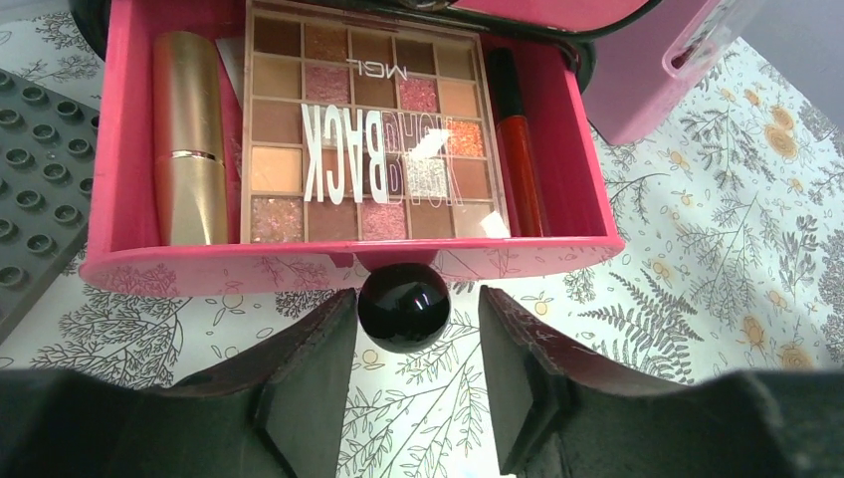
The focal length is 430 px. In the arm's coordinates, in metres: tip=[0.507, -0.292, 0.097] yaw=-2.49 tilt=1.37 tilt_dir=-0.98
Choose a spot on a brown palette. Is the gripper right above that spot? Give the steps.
Brown palette: at (382, 87)
Where the gripper would land: (417, 297)
Gap right in the image ~ -0.019 m
Gap up in the image ~ 0.086 m
Image right, in the arm's axes = (cos(yaw), sin(yaw)) = (cos(-2.49), sin(-2.49)) = (-0.795, -0.606)
Image up, in the arm's axes = (-sin(yaw), cos(yaw)) = (0.606, -0.795)
Move = gap right * image right + gap up * image up = -0.019 * (-0.795, -0.606) + 0.086 * (0.606, -0.795) = (0.067, -0.057) m
New position = tip + move = (0.507, -0.292) + (0.067, -0.057) = (0.574, -0.349) m
Length of the move = sqrt(0.067**2 + (-0.057)**2) = 0.088 m
Lined up (within 0.02 m)? 0.088 >= 0.02, so no
